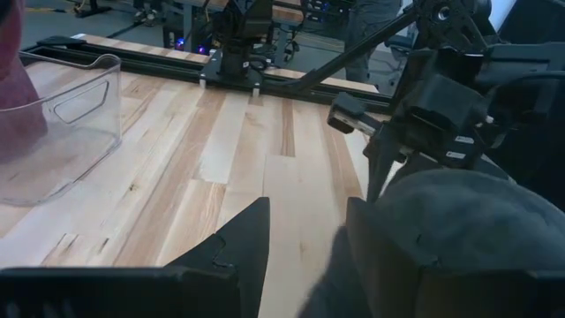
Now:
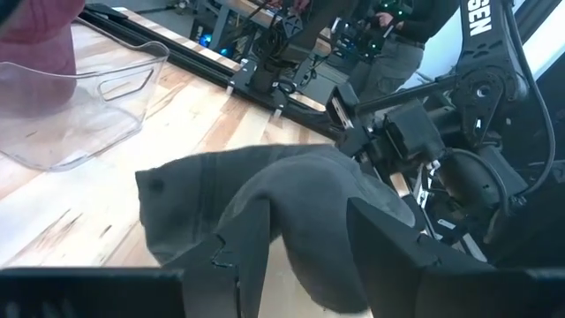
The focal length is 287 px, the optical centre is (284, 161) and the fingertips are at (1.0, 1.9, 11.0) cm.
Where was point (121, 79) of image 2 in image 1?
[76, 99]
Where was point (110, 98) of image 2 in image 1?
[72, 120]
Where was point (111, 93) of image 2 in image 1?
[72, 115]
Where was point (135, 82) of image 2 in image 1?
[94, 99]
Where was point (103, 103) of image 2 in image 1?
[69, 127]
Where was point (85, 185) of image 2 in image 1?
[76, 208]
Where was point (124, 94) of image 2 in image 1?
[86, 112]
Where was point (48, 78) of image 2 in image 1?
[2, 115]
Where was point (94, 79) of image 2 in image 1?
[44, 104]
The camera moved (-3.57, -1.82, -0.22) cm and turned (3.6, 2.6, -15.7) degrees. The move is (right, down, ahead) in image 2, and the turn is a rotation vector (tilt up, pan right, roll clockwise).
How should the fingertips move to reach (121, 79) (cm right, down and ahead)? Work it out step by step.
Match in image 1: (76, 99)
Lens distortion: small
With the camera's turn undone = (76, 99) rotated by (-3.6, -2.6, 15.7) degrees = (82, 59)
Parallax in x = 82 - 121 = -39 px
Pixels from centre = 82 - 284 = -202 px
Depth = (focal length * move right - pixels from centre * move ahead) / parallax = (287 * (-3.57) - (-202) * (-0.22)) / (-39) = (-1024.59 - 44.44) / (-39) = -1069.03 / (-39) = 27.4 cm
Right of the camera: about -15.7 cm
Down from the camera: about -7.9 cm
Offset = (right, down, depth) - fingertips = (-15.7, -7.9, 27.4) - (1.0, 1.9, 11.0) = (-16.7, -9.8, 16.4) cm
Would the fingertips close on that exact spot? no
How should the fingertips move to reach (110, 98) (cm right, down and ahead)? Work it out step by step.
Match in image 1: (72, 120)
Lens distortion: small
With the camera's turn undone = (72, 120) rotated by (-3.6, -2.6, 15.7) degrees = (72, 78)
Parallax in x = 72 - 110 = -38 px
Pixels from centre = 72 - 284 = -212 px
Depth = (focal length * move right - pixels from centre * move ahead) / parallax = (287 * (-3.57) - (-212) * (-0.22)) / (-38) = (-1024.59 - 46.64) / (-38) = -1071.23 / (-38) = 28.2 cm
Right of the camera: about -17.3 cm
Down from the camera: about -6.3 cm
Offset = (right, down, depth) - fingertips = (-17.3, -6.3, 28.2) - (1.0, 1.9, 11.0) = (-18.3, -8.2, 17.2) cm
Would the fingertips close on that exact spot? no
